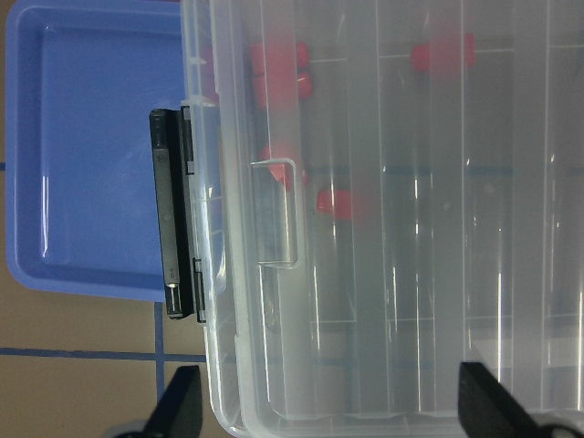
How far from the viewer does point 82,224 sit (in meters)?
0.51

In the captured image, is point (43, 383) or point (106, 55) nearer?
point (106, 55)

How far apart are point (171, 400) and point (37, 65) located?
0.50 meters

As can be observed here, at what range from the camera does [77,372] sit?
0.54 m

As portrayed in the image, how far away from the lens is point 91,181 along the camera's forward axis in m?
0.50

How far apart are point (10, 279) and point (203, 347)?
25.4cm

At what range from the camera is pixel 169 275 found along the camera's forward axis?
0.35 meters

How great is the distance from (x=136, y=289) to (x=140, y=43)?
28.3 cm

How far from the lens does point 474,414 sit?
0.432 ft

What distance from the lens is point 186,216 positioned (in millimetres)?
352

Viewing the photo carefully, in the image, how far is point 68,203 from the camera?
1.664 ft

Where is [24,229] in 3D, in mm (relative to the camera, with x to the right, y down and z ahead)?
(-317, 10, 495)

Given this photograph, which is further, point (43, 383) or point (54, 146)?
point (43, 383)

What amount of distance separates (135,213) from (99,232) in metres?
0.05

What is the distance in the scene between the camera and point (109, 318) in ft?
1.72

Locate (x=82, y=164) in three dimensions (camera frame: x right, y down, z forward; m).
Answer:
(-0.251, -0.066, 0.501)
